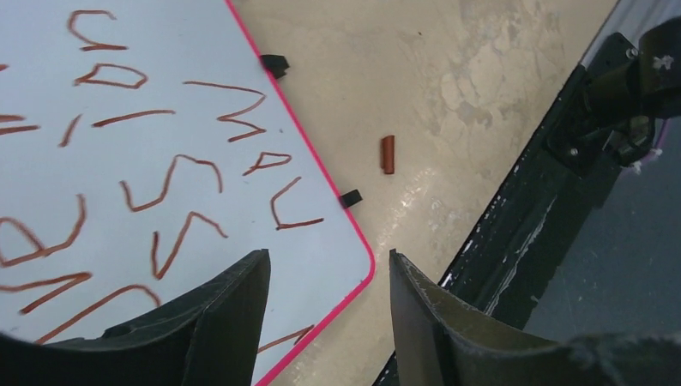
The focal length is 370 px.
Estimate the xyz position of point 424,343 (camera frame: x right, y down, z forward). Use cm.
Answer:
(1.8, 3.1, 7.6)

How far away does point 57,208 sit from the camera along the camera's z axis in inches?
8.15

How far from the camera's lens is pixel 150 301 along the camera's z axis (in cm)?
22.1

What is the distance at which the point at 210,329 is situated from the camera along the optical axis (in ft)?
0.263

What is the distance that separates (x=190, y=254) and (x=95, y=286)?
56mm

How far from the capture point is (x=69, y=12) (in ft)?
0.822

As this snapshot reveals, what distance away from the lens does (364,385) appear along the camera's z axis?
14.78 inches

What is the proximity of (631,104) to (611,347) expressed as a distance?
48.2 cm

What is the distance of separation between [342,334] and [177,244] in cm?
20.4

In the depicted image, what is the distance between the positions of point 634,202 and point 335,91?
411 millimetres

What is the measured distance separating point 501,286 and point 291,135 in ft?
0.943

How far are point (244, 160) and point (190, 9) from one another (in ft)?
0.466

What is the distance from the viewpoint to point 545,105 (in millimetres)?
457

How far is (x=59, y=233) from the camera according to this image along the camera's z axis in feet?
0.667

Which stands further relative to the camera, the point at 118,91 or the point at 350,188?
the point at 350,188

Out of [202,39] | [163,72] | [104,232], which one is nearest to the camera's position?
[104,232]

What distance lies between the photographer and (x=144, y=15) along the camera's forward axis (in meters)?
0.288

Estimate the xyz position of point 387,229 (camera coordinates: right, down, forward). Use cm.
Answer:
(5.1, 3.9, 39.6)

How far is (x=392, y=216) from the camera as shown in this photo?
0.399 m

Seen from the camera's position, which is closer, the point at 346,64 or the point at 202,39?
the point at 202,39

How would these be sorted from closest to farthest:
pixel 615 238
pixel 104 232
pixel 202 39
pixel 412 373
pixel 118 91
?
pixel 412 373
pixel 104 232
pixel 118 91
pixel 202 39
pixel 615 238

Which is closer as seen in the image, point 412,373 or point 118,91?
point 412,373

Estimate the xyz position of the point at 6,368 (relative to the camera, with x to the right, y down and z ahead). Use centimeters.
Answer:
(-3.3, 1.7, 3.6)
